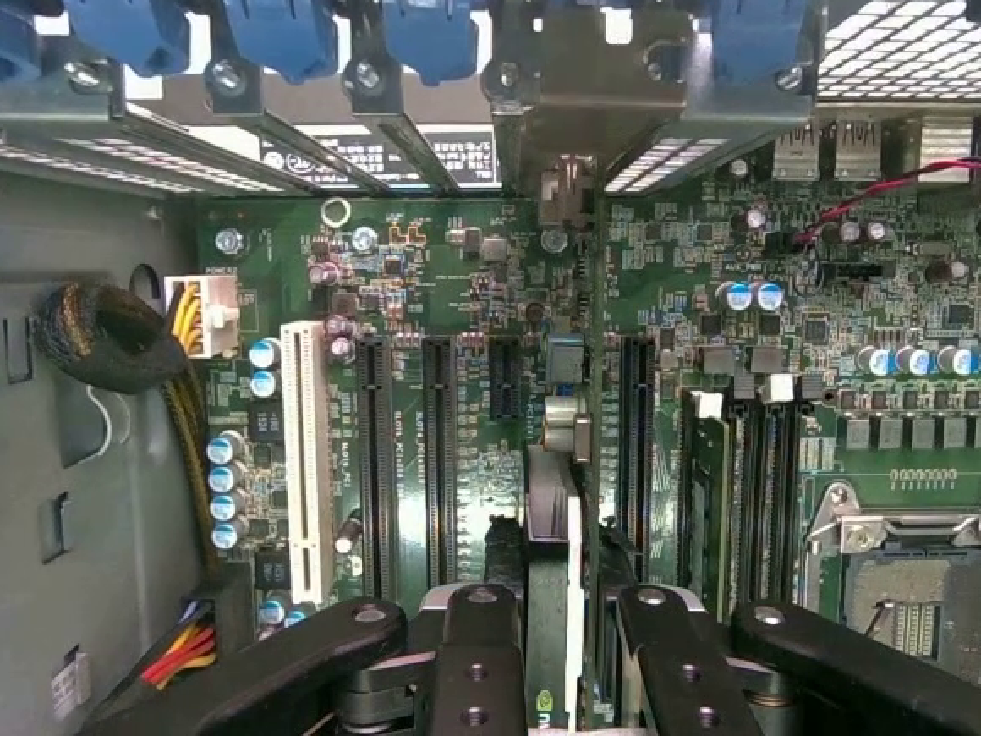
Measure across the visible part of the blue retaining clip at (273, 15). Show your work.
Actual size ≈ 1.2 cm
Edges: (231, 25), (326, 3)
Size in the image = √((326 − 231)² + (25 − 3)²) = 98 px
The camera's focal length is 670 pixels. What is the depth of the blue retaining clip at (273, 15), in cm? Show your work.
Depth = focal length × actual size / size in the image = 670 × 1.2 / 98 = 8.2 cm
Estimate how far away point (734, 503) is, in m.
0.213
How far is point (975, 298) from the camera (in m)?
0.210
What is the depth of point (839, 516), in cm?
21.4
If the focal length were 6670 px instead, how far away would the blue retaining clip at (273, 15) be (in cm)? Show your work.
Depth = focal length × actual size / size in the image = 6670 × 1.2 / 98 = 81.7 cm
